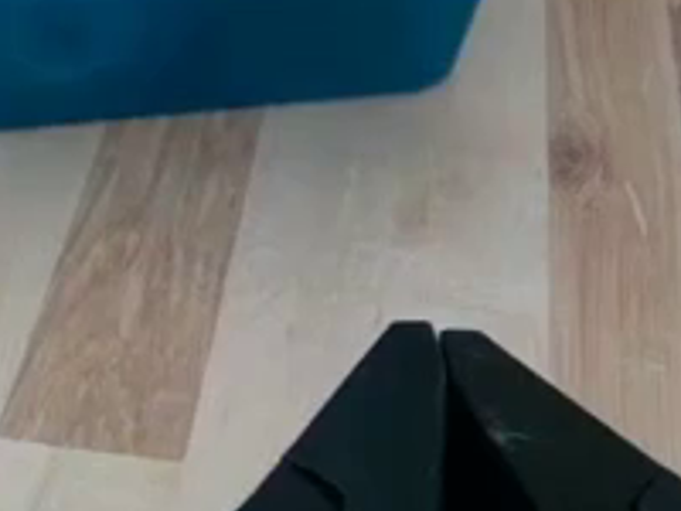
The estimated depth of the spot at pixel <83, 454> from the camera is 26.5 cm.
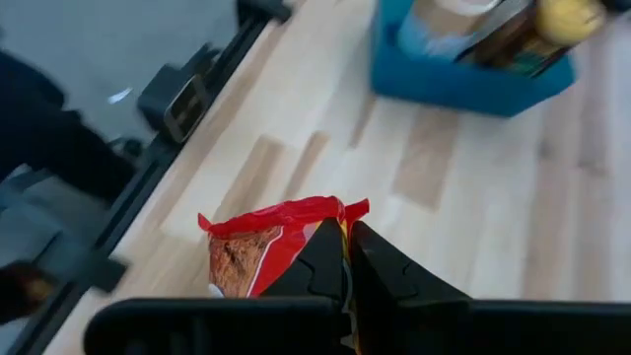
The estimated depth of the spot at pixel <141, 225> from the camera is 25.2 cm.
